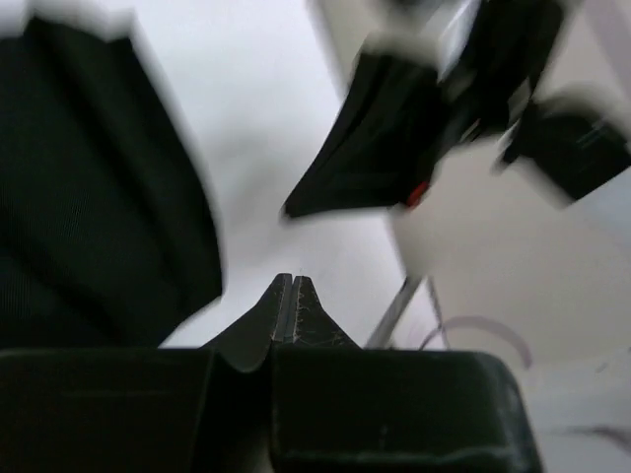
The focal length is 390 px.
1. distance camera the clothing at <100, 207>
I'd estimate 25.8 centimeters.
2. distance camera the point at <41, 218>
I'd estimate 23.3 centimeters.
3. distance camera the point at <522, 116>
I'd estimate 26.0 centimeters.
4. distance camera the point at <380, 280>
I'd estimate 61.7 centimeters.
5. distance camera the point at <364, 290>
I'd estimate 57.6 centimeters.
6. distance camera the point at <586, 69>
I'd estimate 52.0 centimeters.
